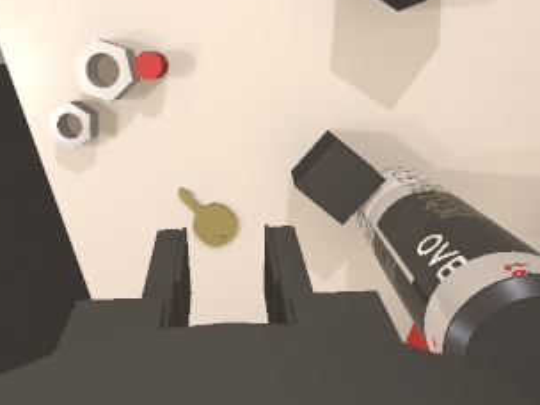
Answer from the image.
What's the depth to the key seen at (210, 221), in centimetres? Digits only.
26.3
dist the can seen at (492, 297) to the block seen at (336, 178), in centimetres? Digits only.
10.2
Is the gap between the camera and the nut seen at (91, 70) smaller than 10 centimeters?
no
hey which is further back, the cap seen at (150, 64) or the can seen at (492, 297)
cap
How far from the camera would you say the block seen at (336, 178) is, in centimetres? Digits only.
22.2
